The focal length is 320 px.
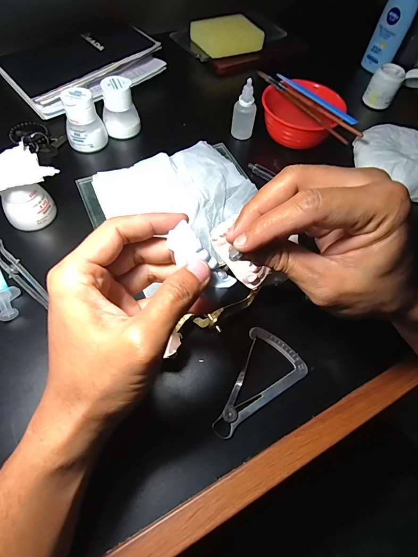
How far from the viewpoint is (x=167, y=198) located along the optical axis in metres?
0.368

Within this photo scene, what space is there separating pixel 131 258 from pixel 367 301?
0.152m

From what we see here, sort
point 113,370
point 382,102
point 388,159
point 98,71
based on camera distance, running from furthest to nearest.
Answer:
point 382,102, point 98,71, point 388,159, point 113,370

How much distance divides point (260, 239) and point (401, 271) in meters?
0.084

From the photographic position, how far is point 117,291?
0.214 metres

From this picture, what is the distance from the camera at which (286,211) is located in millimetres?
171

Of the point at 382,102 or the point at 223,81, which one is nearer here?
the point at 382,102

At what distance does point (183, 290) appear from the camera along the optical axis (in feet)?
0.590

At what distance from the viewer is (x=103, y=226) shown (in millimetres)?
195

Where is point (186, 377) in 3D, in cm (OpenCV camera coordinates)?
(-2.0, 9.0, 28.7)

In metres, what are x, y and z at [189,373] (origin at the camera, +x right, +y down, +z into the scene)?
(-0.018, 0.086, 0.289)

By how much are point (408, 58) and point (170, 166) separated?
51.1 cm

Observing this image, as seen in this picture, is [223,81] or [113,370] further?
[223,81]

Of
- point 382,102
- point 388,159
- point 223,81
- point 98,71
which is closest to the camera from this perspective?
point 388,159

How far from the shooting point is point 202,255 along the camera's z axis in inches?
7.85

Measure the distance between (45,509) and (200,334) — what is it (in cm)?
17.3

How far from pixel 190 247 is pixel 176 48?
51.1 centimetres

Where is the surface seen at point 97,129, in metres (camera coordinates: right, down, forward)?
(-0.142, -0.190, 0.407)

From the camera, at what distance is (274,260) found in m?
0.198

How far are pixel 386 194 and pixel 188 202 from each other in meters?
0.234

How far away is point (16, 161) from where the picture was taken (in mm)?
312

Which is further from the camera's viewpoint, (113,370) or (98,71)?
(98,71)

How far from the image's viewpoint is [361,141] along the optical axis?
427 mm
